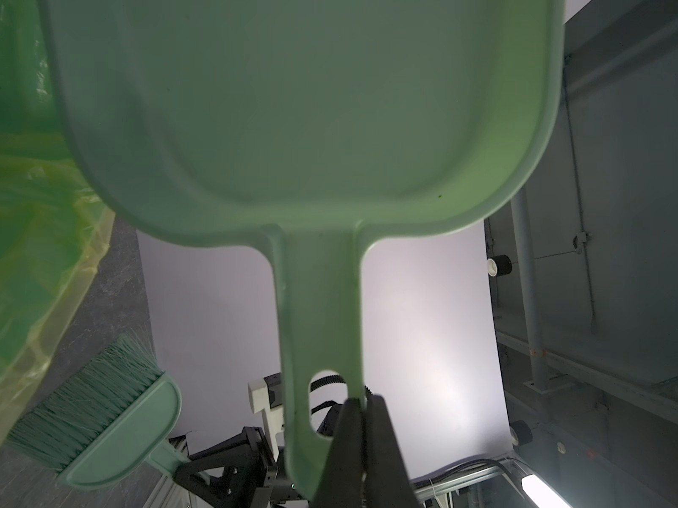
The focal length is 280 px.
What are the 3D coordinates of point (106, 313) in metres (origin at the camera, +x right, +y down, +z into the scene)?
(-0.417, 0.101, 0.547)

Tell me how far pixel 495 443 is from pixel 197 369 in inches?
36.48

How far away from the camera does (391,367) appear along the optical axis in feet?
2.778

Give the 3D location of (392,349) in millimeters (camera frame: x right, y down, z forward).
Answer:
(162, 264, 846)

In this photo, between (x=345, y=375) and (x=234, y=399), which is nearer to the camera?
(x=345, y=375)

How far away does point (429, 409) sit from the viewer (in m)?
0.863

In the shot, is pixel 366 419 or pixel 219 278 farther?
pixel 219 278

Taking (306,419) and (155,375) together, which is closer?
(306,419)

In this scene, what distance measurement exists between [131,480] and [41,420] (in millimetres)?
349

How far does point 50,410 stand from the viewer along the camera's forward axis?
30.7 cm

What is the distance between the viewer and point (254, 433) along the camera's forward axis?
402 millimetres

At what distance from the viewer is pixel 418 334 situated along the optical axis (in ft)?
2.802

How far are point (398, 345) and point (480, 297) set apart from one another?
29.8cm

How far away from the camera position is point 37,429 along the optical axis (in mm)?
301

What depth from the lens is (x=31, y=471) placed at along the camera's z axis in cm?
37.9

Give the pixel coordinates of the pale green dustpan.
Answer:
[318, 109]

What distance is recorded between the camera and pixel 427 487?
0.815 m

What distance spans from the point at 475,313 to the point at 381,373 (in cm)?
34.4
